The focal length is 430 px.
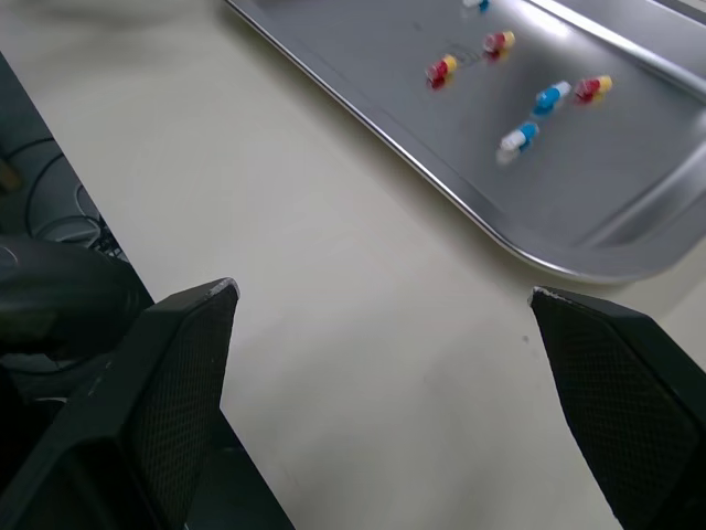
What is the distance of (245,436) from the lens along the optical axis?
0.14 metres

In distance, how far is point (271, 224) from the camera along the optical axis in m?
0.18

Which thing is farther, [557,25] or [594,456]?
[557,25]

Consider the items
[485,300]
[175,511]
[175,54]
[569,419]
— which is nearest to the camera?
[175,511]

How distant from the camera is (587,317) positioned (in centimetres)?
7.9

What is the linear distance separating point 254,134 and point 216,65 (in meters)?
0.06

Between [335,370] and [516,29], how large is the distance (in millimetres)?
245

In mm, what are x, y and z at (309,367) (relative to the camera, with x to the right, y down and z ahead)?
(-15, 35, 152)

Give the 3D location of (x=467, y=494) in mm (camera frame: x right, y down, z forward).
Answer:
(35, 69, 128)

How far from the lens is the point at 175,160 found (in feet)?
0.67

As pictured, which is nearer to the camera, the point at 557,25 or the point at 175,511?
the point at 175,511

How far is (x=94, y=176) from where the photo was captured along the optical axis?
19.9 cm

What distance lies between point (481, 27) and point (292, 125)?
147 mm

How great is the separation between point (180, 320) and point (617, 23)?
12.25 inches

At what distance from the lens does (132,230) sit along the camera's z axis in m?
0.18

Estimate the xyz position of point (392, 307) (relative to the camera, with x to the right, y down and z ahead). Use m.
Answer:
(0.015, 0.015, 0.164)

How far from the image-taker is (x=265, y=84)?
23.3cm

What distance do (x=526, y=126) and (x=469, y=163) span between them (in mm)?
36

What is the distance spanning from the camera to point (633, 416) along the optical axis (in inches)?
2.62

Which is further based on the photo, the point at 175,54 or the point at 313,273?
the point at 175,54

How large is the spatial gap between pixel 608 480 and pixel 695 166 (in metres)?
0.20

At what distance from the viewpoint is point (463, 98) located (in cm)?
22.9

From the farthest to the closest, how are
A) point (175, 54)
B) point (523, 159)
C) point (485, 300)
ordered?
point (175, 54) → point (523, 159) → point (485, 300)
